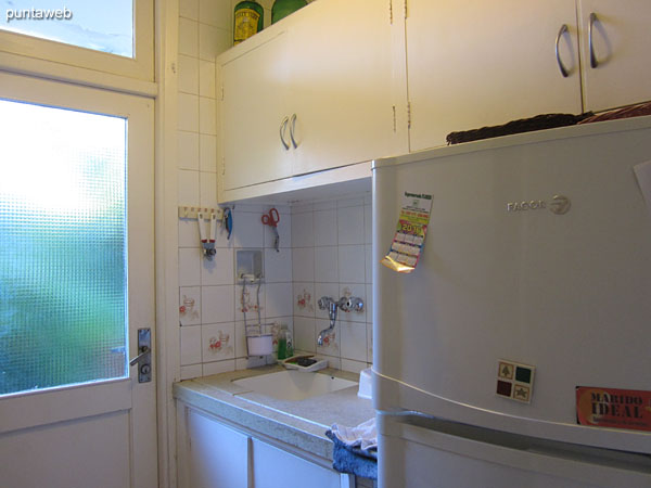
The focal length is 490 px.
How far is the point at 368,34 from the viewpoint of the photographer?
1463 millimetres

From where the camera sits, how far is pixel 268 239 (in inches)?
90.6

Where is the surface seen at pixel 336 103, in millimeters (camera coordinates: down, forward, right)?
(-455, 1576, 37)

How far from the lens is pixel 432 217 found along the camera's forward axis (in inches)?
33.1

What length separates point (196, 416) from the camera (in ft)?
6.19

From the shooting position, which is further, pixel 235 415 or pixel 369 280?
pixel 369 280

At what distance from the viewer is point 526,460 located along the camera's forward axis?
2.36 feet

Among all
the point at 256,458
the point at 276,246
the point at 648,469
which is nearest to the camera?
the point at 648,469

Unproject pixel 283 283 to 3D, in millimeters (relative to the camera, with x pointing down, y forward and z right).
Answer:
(191, 2344, -201)

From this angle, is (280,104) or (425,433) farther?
(280,104)

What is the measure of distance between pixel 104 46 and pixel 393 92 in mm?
1228

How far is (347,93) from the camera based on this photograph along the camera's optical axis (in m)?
1.54

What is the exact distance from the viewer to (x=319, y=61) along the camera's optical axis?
5.37 ft

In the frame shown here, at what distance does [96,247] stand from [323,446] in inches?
45.6

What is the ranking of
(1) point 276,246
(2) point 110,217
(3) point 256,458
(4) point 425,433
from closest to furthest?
(4) point 425,433, (3) point 256,458, (2) point 110,217, (1) point 276,246

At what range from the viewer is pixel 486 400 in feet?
2.49

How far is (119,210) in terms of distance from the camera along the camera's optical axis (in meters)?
1.92

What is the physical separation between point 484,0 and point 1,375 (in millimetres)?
1874

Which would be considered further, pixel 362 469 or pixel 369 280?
pixel 369 280

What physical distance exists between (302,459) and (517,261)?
961 mm

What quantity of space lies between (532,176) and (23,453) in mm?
1849

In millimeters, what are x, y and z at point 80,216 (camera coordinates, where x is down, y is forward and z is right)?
(-104, 1824, -917)

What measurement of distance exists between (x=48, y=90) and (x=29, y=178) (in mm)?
329
